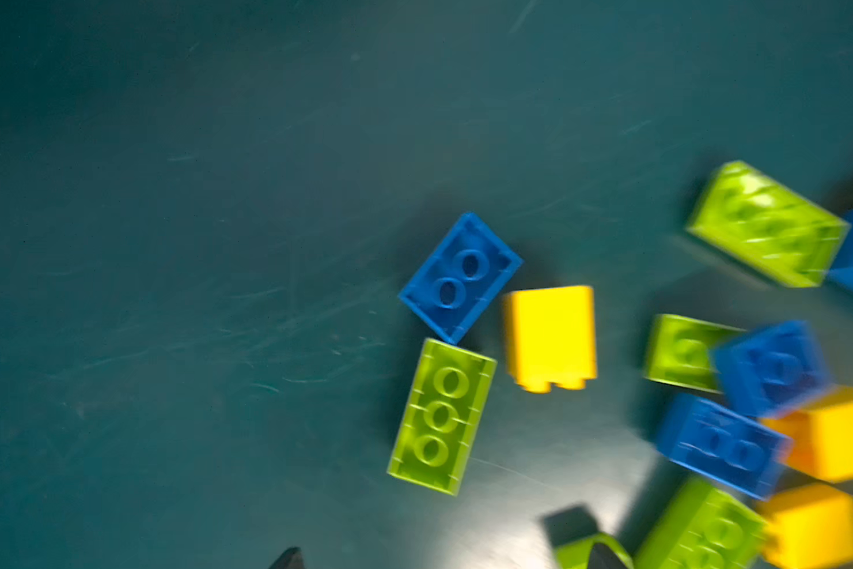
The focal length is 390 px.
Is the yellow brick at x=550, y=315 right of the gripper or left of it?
right
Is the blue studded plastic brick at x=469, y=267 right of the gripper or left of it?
right
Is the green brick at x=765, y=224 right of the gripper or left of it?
right
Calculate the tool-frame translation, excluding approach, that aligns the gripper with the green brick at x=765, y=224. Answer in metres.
right 0.158 m, up 0.048 m
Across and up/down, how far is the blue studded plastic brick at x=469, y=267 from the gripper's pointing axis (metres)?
right 0.013 m, up 0.031 m
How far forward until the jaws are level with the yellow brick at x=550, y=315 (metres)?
about 0.094 m
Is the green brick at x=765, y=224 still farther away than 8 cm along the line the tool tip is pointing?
yes
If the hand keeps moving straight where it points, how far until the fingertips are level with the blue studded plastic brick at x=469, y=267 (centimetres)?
about 11.5 cm
